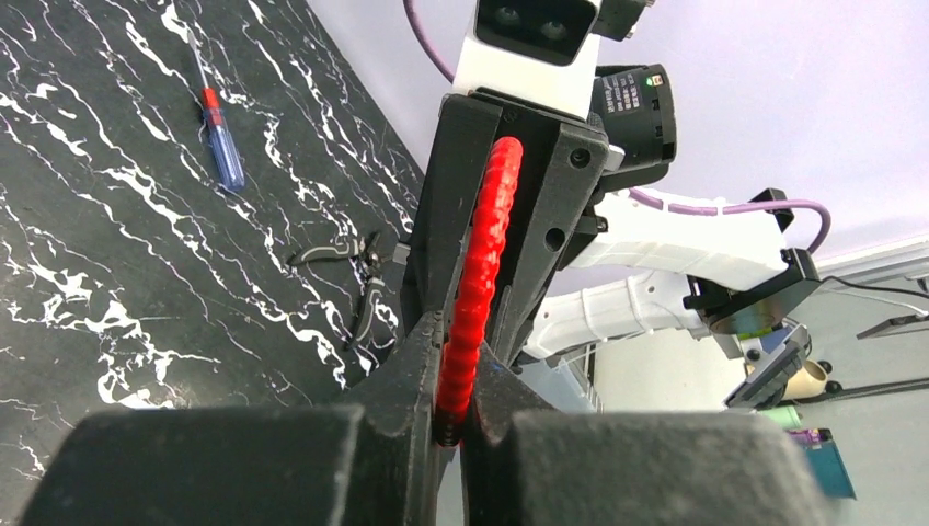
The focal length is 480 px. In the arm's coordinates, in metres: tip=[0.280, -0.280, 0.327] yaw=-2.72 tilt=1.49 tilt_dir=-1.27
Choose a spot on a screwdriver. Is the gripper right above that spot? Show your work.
Screwdriver: at (220, 137)
Going straight down, the gripper lands at: (60, 442)
Offset right in the image ≈ 0.021 m
Offset up in the image ≈ 0.286 m
Image right, in the arm's axes = (cos(yaw), sin(yaw)) = (cos(-2.72), sin(-2.72)) = (-0.912, -0.409)
Image up, in the arm's axes = (-sin(yaw), cos(yaw)) = (0.409, -0.912)
Move = offset right × image right + offset up × image up = 0.021 × (-0.912, -0.409) + 0.286 × (0.409, -0.912) = (0.098, -0.269) m
New position = tip + move = (0.280, -0.280) + (0.098, -0.269) = (0.378, -0.549) m
Distance to move = √(0.098² + (-0.269)²) = 0.286 m
Lined up (within 0.02 m)? 0.286 ≥ 0.02, so no
